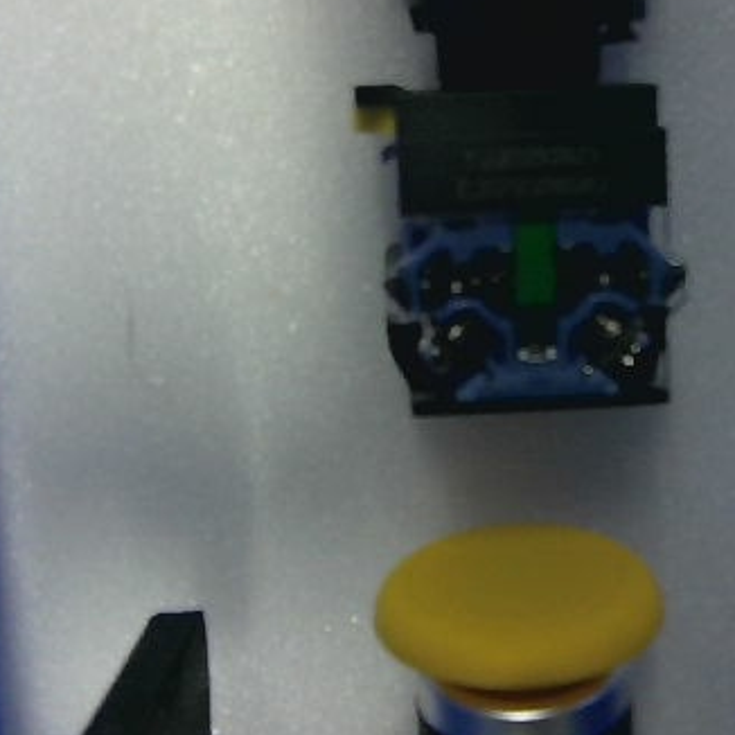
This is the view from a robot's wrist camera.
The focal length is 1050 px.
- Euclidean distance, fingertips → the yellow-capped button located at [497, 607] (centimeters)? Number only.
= 2.6
